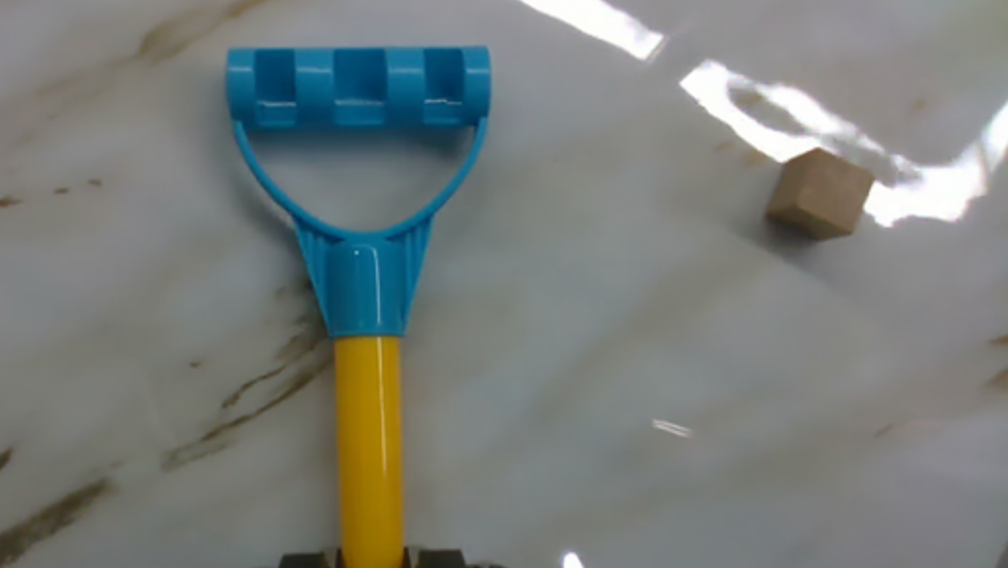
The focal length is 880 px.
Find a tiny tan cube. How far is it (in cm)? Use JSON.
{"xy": [823, 185], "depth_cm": 25.9}
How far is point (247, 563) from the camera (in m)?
0.26
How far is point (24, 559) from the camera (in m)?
0.26
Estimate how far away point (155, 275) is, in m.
0.26
